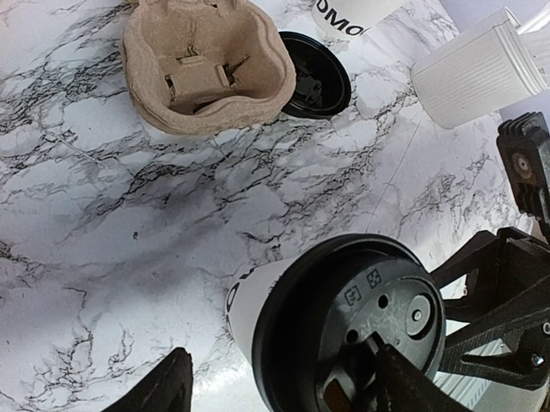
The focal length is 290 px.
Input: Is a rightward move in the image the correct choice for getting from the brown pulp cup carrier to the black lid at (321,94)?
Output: Yes.
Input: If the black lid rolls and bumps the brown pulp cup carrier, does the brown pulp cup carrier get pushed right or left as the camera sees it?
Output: Left.
